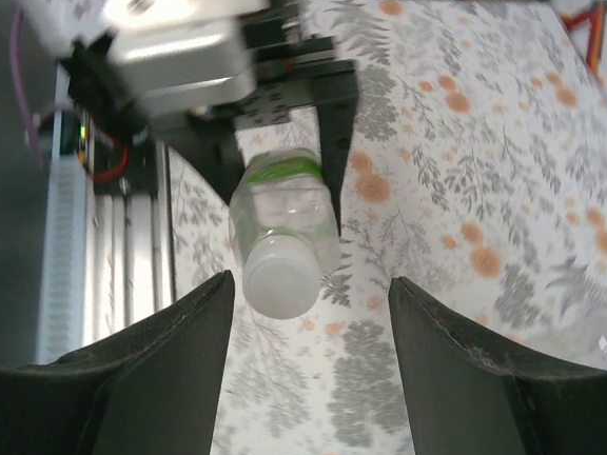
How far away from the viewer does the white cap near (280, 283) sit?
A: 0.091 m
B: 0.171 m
B: 0.171 m
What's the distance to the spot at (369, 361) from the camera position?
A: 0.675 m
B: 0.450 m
B: 0.450 m
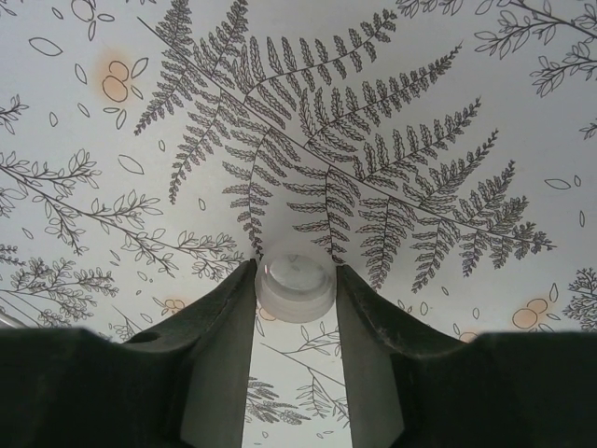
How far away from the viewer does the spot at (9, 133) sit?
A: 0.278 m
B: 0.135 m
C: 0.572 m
B: 0.135 m
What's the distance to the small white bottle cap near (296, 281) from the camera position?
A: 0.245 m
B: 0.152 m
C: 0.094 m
B: 0.152 m
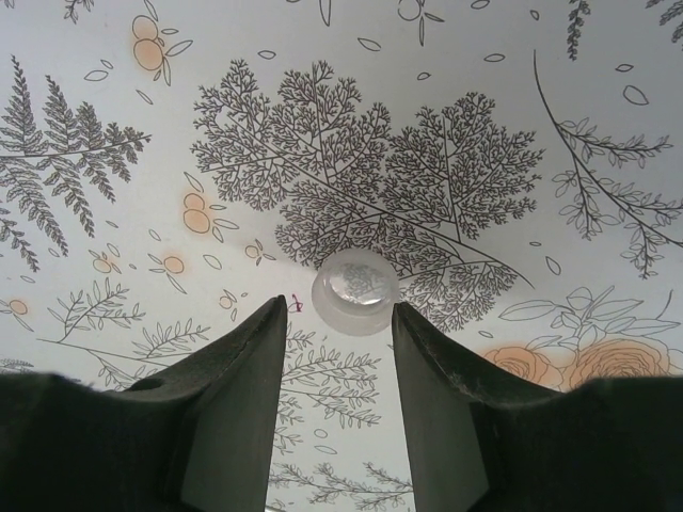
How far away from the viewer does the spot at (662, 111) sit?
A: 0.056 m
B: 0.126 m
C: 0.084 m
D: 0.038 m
B: 0.126 m
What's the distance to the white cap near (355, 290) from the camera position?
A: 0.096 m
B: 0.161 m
B: 0.161 m
